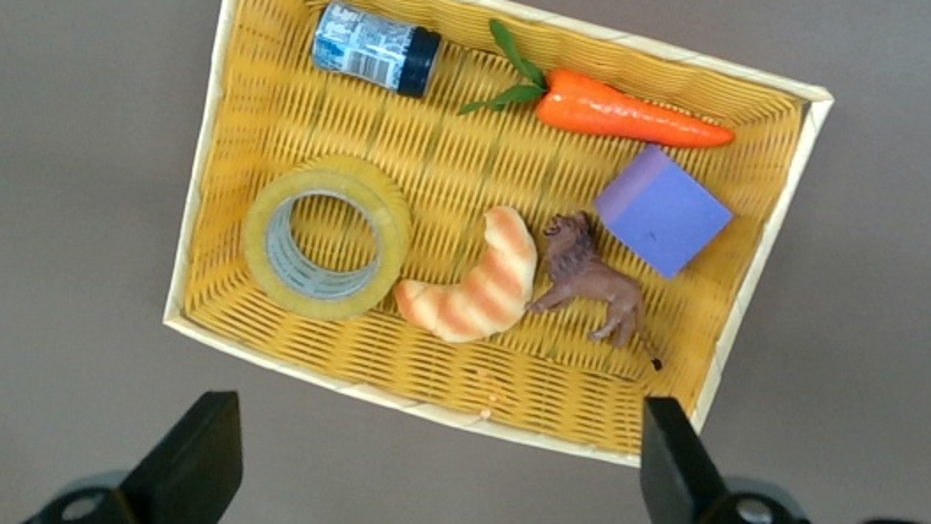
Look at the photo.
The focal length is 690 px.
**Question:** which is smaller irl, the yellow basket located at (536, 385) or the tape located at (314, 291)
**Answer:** the tape

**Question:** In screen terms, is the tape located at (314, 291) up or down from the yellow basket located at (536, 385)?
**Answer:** up

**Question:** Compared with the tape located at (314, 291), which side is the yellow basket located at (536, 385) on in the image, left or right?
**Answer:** right

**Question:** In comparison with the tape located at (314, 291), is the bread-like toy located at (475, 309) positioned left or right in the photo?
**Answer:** right

